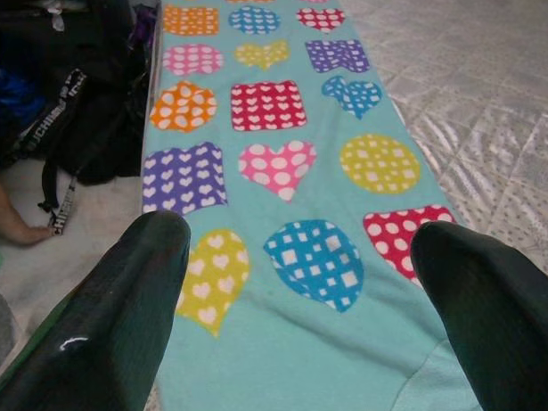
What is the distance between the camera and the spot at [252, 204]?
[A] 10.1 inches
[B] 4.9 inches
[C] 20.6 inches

C

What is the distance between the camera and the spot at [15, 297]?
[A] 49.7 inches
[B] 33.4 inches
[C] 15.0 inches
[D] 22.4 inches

B

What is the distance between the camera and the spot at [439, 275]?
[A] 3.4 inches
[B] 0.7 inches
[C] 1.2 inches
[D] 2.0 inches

A

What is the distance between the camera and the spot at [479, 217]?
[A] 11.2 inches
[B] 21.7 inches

B

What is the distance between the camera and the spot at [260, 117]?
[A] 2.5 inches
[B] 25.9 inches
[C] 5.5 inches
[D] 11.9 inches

B

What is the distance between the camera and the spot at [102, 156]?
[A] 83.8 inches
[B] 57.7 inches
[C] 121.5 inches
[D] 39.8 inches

D

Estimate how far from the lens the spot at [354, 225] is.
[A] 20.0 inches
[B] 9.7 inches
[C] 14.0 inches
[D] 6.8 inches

A

